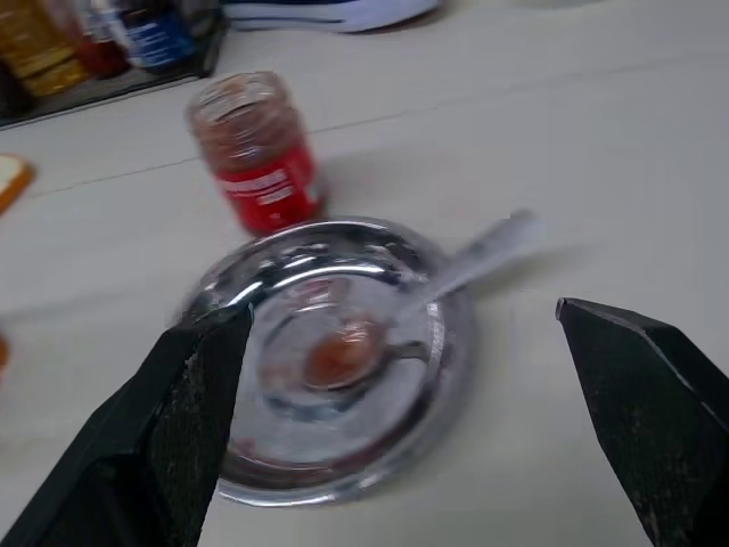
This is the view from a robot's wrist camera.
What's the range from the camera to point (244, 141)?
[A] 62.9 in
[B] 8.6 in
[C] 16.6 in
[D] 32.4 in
B
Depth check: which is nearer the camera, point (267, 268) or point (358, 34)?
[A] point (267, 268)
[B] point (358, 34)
A
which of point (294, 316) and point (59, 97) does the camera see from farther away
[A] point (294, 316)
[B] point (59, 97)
B
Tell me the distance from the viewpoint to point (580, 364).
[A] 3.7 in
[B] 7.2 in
A
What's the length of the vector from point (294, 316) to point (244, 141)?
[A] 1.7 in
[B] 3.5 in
B
